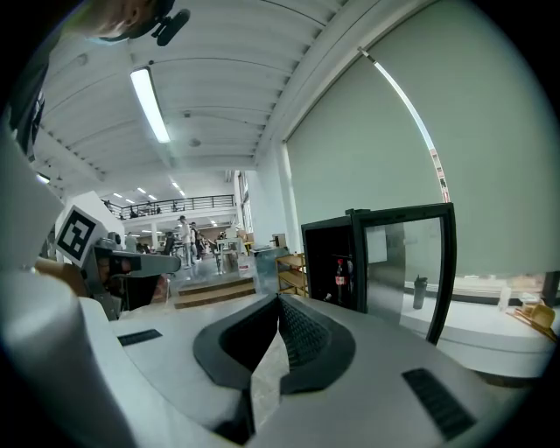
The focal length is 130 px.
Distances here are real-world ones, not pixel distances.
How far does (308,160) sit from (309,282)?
1603 mm

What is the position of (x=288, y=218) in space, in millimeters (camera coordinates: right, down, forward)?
(134, -132, 2079)

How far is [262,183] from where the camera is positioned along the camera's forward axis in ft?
9.323

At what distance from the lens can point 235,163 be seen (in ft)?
9.624

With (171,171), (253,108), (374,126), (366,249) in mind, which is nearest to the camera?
(366,249)

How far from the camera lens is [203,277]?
261.7 cm

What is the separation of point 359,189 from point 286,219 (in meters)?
1.184

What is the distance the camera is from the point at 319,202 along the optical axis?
1605 mm

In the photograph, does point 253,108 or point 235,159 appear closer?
point 253,108

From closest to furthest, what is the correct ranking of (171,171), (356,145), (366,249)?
(366,249), (356,145), (171,171)

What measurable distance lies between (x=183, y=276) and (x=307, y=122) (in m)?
3.968

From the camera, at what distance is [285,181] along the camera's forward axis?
212.7cm

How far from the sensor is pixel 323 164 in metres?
1.455

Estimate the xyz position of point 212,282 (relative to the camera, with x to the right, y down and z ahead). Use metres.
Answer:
(-1.388, 1.140, 2.425)

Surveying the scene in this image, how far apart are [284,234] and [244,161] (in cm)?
217.3

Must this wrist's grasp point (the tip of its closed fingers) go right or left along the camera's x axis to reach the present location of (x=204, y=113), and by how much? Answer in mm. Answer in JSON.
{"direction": "left", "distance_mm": 1166}

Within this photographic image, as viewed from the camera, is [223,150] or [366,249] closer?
[366,249]

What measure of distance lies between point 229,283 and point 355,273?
8.447 ft

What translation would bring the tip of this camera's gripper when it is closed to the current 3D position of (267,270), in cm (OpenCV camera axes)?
(-17.3, 58.3, 173.7)

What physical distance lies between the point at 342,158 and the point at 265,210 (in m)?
1.921

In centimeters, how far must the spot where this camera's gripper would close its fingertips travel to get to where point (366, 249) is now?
35.3

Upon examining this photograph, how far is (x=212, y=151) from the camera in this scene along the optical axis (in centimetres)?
253.4

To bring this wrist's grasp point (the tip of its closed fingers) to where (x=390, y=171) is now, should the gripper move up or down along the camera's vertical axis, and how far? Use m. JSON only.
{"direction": "up", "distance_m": 0.484}

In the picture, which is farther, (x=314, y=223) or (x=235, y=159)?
(x=235, y=159)

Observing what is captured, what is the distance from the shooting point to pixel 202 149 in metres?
2.359

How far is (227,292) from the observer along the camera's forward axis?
2.163 metres

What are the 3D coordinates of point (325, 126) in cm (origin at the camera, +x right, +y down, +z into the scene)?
(54.7, -119.3, 130.1)
